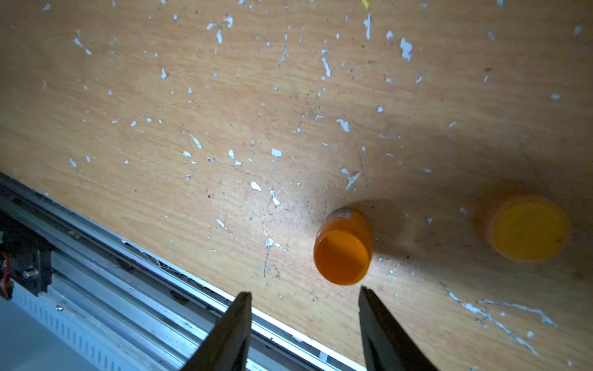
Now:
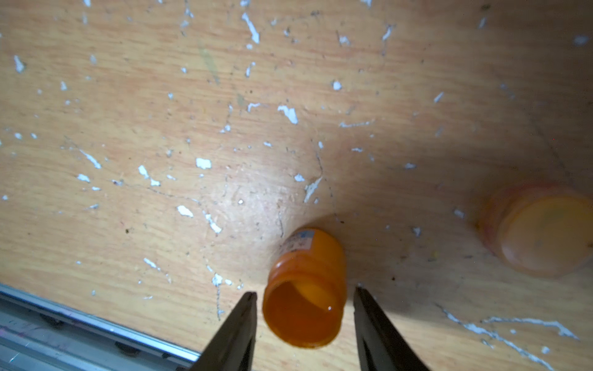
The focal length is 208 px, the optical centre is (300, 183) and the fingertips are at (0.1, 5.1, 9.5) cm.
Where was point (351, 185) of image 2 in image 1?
[383, 180]
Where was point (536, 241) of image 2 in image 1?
[517, 236]
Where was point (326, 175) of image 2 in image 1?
[365, 170]
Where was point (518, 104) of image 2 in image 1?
[510, 135]
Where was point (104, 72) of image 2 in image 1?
[220, 84]
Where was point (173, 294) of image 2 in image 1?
[232, 250]
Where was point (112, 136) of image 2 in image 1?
[215, 127]
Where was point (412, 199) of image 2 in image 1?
[428, 195]
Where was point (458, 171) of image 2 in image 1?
[463, 178]
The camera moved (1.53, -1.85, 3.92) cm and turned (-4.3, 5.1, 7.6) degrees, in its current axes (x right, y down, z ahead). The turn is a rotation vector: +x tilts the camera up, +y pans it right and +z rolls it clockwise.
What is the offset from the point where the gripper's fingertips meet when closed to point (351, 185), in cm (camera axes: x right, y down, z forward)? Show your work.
Same point in image 1: (383, 180)
Lens distortion: small
With the camera's turn undone = (383, 180) rotated by (4.3, -5.1, -7.6) degrees = (361, 155)
Disparity in y = 155 − 185 = -30 px
Pixels from centre = 155 − 183 = -28 px
Depth = (focal length × move down − pixels from centre × move ahead) ÷ disparity = (208 × (-1.85) − (-28) × 3.92) ÷ (-30) = (-384.8 − (-109.76)) ÷ (-30) = -275.04 ÷ (-30) = 9.2 cm
Right of the camera = (x − centre x) × depth ÷ focal length = (351 − 300) × 9.2 ÷ 208 = 2.3 cm
Down from the camera = (y − centre y) × depth ÷ focal length = (185 − 183) × 9.2 ÷ 208 = 0.1 cm
From the fingertips = (right, down, depth) − fingertips = (2.3, 0.1, 9.2) − (0.1, 5.1, 9.5) = (2.2, -5.0, -0.3) cm
If I closed now, would that point be between the fingertips? no
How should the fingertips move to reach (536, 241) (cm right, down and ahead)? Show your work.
Same point in image 1: (517, 236)
Lens distortion: small
With the camera's turn undone = (517, 236) rotated by (4.3, -5.1, -7.6) degrees = (483, 191)
Disparity in x = 483 − 536 = -53 px
Pixels from centre = 483 − 300 = 183 px
Depth = (focal length × move right − pixels from centre × move ahead) ÷ disparity = (208 × 1.53 − 183 × 3.92) ÷ (-53) = (318.24 − 717.36) ÷ (-53) = -399.12 ÷ (-53) = 7.5 cm
Right of the camera = (x − centre x) × depth ÷ focal length = (536 − 300) × 7.5 ÷ 208 = 8.5 cm
Down from the camera = (y − centre y) × depth ÷ focal length = (241 − 183) × 7.5 ÷ 208 = 2.1 cm
From the fingertips = (right, down, depth) − fingertips = (8.5, 2.1, 7.5) − (0.1, 5.1, 9.5) = (8.4, -3.0, -2.0) cm
If I closed now, would that point be between the fingertips? no
